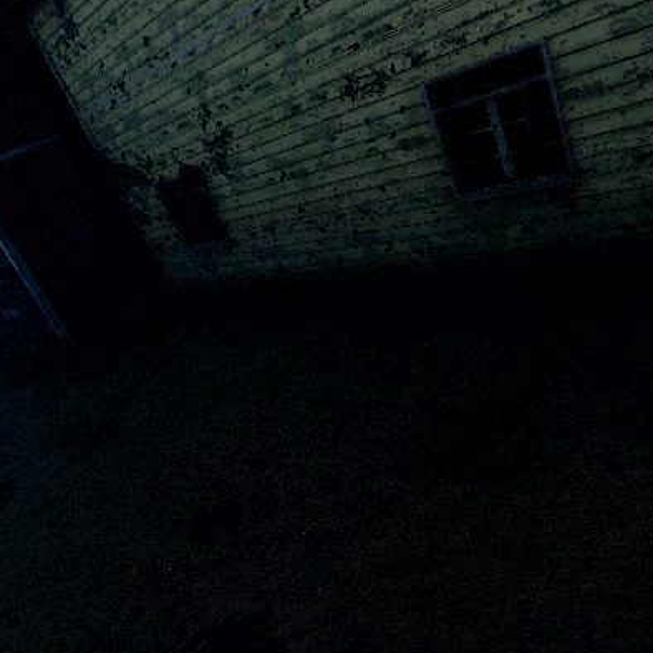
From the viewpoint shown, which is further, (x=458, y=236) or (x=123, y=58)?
(x=123, y=58)

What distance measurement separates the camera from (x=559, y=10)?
499 cm

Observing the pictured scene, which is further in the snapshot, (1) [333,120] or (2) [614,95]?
(1) [333,120]

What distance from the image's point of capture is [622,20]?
15.7 ft

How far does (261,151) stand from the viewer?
26.5 ft

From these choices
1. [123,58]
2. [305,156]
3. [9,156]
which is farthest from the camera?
[9,156]

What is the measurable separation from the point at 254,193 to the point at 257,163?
0.57 metres

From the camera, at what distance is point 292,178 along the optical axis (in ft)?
26.3

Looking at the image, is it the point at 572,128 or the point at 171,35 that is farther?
the point at 171,35

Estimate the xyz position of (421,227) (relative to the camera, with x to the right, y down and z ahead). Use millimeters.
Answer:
(1292, -1386, 7259)

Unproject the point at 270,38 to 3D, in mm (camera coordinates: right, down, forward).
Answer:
(-755, -3887, 6854)

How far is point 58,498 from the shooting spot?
7996 mm

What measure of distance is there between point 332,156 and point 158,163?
13.2 ft

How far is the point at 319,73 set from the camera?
675 centimetres

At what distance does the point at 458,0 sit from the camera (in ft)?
17.7

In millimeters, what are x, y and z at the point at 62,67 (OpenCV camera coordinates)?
(-5084, -5008, 9657)

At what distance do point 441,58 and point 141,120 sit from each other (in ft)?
19.0

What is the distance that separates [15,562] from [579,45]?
351 inches

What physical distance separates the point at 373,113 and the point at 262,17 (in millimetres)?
1984

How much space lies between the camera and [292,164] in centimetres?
789

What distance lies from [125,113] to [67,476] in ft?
21.0

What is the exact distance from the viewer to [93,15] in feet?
27.7

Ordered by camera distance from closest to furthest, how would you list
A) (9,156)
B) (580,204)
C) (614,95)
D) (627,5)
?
(627,5)
(614,95)
(580,204)
(9,156)
